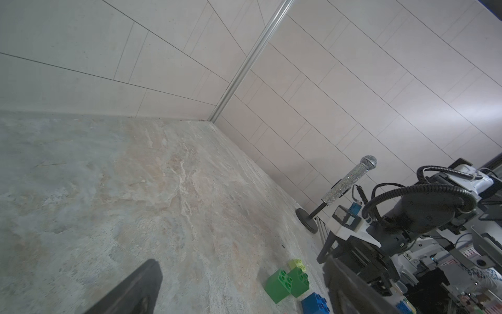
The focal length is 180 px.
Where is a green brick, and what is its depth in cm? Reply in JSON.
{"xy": [278, 286], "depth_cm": 31.7}
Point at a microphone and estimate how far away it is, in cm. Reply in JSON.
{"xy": [366, 165], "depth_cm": 60.4}
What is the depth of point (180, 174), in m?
0.41
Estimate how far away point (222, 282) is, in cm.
28.4
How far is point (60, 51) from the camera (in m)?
0.28
